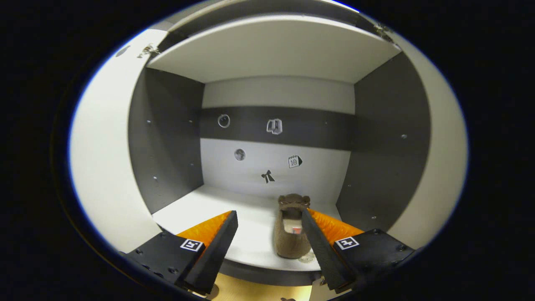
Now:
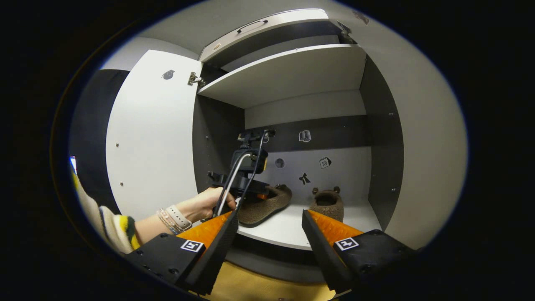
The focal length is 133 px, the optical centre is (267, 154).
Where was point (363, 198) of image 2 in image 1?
[331, 204]
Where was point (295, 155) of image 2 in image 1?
[259, 147]
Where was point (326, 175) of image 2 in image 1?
[293, 176]
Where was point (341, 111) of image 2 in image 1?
[327, 105]
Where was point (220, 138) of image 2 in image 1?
[168, 123]
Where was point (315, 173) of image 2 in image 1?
[281, 172]
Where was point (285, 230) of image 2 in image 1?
[246, 244]
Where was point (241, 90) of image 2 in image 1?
[204, 61]
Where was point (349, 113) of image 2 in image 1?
[335, 109]
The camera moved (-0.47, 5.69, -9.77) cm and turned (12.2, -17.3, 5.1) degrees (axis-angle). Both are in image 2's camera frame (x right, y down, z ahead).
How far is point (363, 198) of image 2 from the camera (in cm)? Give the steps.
In image 1: (331, 204)
Lens distortion: too large to triangulate
Depth ≈ 35.5 cm
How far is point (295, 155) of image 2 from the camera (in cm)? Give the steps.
In image 1: (259, 147)
Lens distortion: small
Corrected for the turn = (259, 147) rotated by (-12.2, 17.3, -5.1) degrees = (301, 175)
Parallax in y = 175 − 155 = 20 px
Pixels from centre = 175 − 154 = 21 px
Depth = (focal length × move down − pixels from centre × move ahead) ÷ parallax = (133 × 5.69 − 21 × (-9.77)) ÷ 20 = (756.77 − (-205.17)) ÷ 20 = 961.94 ÷ 20 = 48.1 cm
